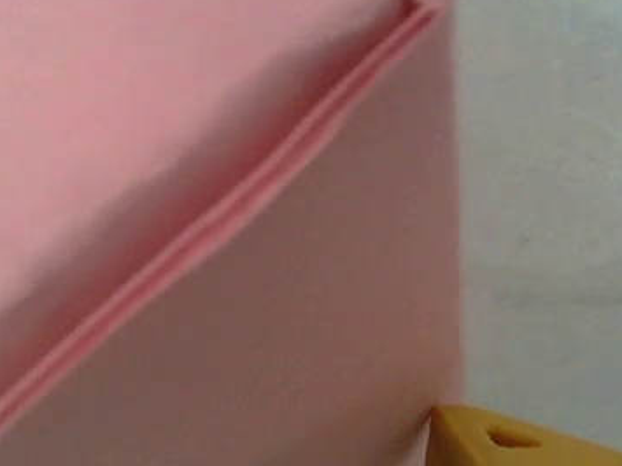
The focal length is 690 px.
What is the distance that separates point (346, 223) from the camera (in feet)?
0.230

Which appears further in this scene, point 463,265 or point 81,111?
point 463,265

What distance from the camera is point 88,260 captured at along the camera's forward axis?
0.057 m

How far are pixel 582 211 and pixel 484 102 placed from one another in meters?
0.033

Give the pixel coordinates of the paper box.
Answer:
(244, 363)

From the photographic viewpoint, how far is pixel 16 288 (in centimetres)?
5.5

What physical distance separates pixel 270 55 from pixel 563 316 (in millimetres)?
102

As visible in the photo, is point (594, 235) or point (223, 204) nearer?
point (223, 204)

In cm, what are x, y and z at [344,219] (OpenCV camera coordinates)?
(0.3, -0.1, 7.0)

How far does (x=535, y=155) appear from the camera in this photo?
15.5 centimetres

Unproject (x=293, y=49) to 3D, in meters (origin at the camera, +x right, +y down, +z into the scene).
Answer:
(-0.002, -0.017, 0.063)

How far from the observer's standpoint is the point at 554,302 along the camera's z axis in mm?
144

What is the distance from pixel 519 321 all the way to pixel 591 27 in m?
0.073

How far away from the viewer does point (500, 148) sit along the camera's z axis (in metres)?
0.157

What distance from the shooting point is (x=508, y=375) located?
141 millimetres

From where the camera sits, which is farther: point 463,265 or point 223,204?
point 463,265

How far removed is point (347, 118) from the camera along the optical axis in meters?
0.064
